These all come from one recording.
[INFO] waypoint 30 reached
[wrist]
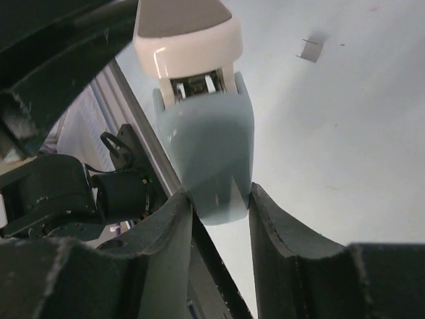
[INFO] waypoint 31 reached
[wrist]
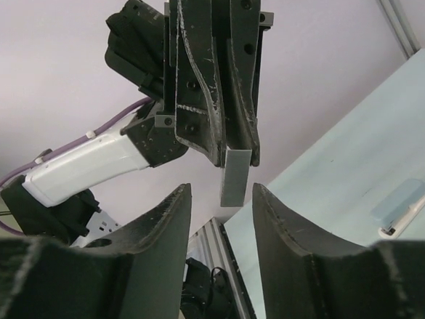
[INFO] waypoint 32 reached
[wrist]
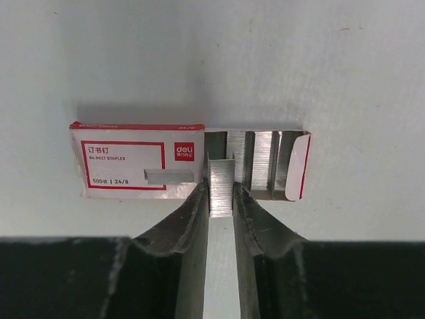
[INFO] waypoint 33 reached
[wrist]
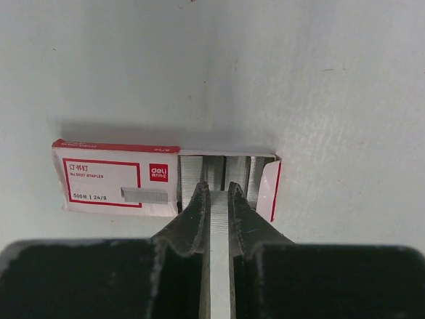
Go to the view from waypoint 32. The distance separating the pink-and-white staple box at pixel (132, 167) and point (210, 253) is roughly 2.9 inches.
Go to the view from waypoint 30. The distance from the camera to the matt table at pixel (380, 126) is 7.0 inches.
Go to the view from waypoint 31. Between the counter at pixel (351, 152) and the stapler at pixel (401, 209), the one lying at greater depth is the counter.
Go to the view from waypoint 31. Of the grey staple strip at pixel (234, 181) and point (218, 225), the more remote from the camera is point (218, 225).
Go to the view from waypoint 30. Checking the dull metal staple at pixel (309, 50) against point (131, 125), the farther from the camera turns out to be point (131, 125).
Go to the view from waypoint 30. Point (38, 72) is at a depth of 4.6 inches.
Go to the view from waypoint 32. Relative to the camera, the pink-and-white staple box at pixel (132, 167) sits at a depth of 5.8 inches.
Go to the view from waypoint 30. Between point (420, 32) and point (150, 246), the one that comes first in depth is point (150, 246).
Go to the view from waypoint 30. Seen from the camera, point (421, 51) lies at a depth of 6.2 inches.
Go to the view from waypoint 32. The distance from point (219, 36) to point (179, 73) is 1.0 inches.
